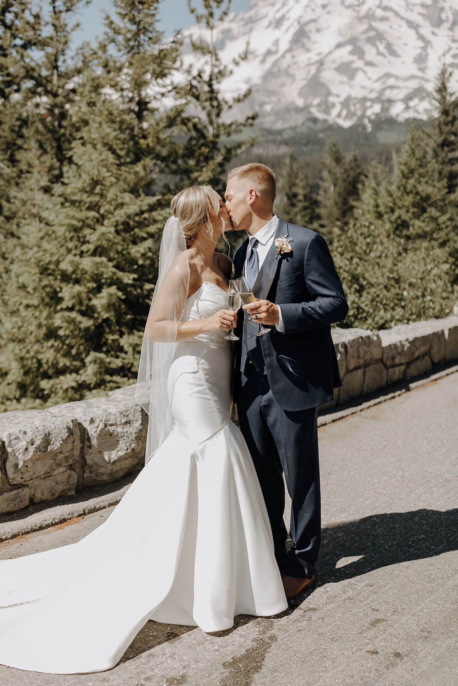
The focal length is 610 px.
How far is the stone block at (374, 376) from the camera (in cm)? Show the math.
Edges: (375, 363), (375, 392)
Physical size ≈ 33.4 cm
Size in pixels = 392 − 363 = 29 px
Distance from the camera = focal length × physical size / size in pixels = 610 × 33.4 / 29 = 702.6 cm
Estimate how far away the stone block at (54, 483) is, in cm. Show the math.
Edges: (29, 490), (77, 479)
Physical size ≈ 32.0 cm
Size in pixels = √((77 − 29)² + (490 − 479)²) = 49 px
Distance from the camera = focal length × physical size / size in pixels = 610 × 32.0 / 49 = 398.4 cm
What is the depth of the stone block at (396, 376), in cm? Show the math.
Edges: (405, 365), (388, 384)
Physical size ≈ 31.8 cm
Size in pixels = √((405 − 388)² + (384 − 365)²) = 25 px
Distance from the camera = focal length × physical size / size in pixels = 610 × 31.8 / 25 = 775.9 cm
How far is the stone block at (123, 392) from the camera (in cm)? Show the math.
Edges: (107, 396), (136, 387)
Physical size ≈ 23.8 cm
Size in pixels = √((136 − 107)² + (396 − 387)²) = 30 px
Distance from the camera = focal length × physical size / size in pixels = 610 × 23.8 / 30 = 483.9 cm
